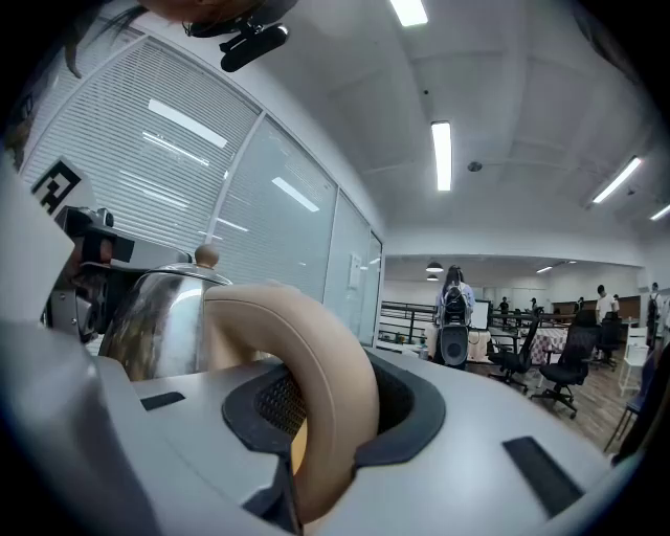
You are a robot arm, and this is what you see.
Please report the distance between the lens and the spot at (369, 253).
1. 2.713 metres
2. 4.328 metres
1
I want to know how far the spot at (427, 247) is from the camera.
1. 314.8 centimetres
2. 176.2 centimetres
1
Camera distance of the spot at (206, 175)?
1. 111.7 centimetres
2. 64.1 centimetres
2
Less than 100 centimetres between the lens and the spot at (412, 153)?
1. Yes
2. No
2
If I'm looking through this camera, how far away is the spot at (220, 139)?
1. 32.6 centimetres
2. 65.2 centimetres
2
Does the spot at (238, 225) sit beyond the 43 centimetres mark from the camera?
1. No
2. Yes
2
